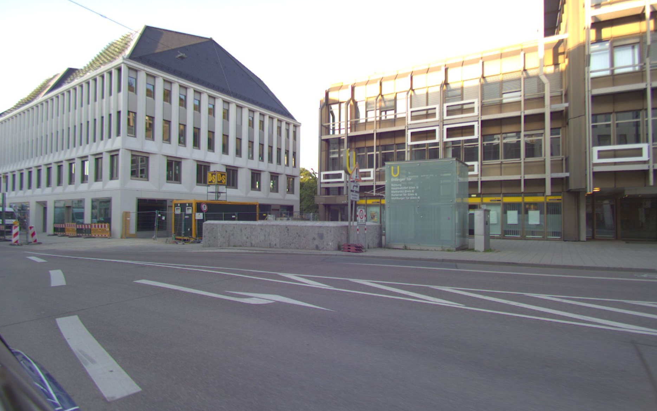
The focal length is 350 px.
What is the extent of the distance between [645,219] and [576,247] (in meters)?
12.5

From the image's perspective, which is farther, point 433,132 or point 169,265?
point 433,132

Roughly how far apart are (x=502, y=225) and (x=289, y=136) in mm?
26587

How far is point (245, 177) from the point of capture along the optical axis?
118 ft

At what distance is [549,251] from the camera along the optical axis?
17.0 m

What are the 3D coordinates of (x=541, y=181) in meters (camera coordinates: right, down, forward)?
(13.68, -1.54, 22.84)

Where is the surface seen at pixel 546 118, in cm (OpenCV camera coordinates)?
(1408, -548, 2291)

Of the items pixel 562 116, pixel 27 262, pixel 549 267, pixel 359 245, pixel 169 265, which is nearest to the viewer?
pixel 169 265

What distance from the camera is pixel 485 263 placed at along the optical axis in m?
11.5

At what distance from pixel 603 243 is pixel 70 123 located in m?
41.5

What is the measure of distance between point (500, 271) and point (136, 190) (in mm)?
25864

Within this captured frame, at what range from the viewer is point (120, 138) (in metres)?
26.0

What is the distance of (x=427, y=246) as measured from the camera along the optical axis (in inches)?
645

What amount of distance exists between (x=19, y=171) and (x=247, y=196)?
2624 cm

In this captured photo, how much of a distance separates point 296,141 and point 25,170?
29.7 metres

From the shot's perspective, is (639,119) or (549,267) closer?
(549,267)

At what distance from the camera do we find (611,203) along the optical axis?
970 inches

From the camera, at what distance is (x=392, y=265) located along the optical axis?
1091cm

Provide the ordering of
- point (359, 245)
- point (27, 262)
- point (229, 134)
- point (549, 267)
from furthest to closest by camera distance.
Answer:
point (229, 134), point (359, 245), point (27, 262), point (549, 267)

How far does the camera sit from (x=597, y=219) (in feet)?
81.9

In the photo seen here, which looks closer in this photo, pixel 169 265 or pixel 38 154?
pixel 169 265

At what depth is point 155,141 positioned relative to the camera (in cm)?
2810

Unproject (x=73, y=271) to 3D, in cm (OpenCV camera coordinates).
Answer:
(-691, 173, 933)
